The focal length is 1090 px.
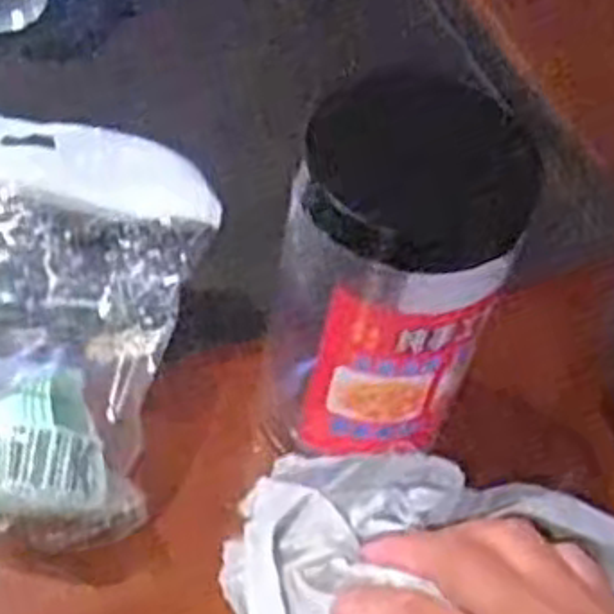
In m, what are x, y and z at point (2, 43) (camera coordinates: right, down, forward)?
(-0.186, -0.159, 0.669)

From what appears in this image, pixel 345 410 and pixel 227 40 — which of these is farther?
pixel 227 40

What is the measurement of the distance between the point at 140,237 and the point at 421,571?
18.4cm

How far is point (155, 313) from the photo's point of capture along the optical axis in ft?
1.52

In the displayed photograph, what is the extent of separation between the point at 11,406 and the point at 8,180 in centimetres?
11.3

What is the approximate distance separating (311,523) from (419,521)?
44 mm

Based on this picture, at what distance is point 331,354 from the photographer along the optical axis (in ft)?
1.36

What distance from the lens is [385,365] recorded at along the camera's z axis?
0.41 metres

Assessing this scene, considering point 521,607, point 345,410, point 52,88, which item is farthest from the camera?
point 52,88

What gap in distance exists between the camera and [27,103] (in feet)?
2.10

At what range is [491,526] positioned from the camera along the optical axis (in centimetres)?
42.5

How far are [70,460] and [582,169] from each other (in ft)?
1.20

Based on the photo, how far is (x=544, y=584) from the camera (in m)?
0.40

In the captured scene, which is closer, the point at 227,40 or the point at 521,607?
the point at 521,607

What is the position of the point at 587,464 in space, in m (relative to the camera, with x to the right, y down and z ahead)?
(0.127, 0.073, 0.511)

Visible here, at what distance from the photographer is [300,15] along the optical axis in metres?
0.72

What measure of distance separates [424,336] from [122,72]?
1.128ft

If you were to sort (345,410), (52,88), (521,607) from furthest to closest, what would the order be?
(52,88) > (345,410) > (521,607)

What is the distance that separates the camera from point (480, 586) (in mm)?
399

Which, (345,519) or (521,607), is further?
(345,519)

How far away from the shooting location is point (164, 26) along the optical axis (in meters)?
0.69

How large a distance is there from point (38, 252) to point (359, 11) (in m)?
0.33

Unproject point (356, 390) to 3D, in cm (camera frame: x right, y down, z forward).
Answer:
(1.8, 3.3, 42.5)
